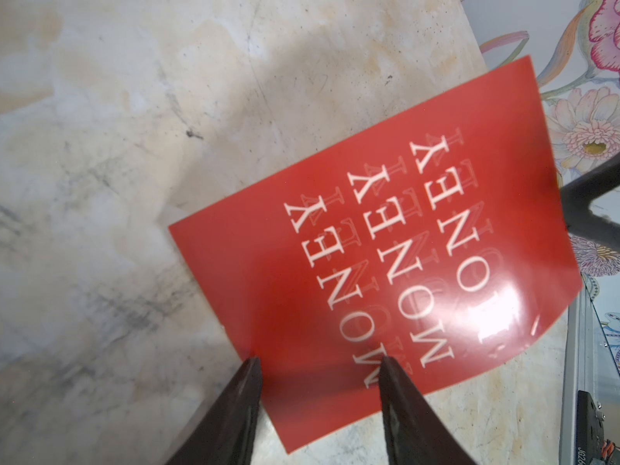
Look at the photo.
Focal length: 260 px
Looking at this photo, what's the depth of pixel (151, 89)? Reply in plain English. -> Roughly 9.6 cm.
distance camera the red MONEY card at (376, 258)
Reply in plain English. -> Depth: 9.4 cm.
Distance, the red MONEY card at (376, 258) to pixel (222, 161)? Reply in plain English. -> Best guess: 7.0 cm.
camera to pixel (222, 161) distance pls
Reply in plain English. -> It's roughly 10.7 cm from the lens.
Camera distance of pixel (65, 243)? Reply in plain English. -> It's 7.8 cm away.
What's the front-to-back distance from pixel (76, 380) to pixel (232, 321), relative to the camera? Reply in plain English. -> That's about 2.2 cm.
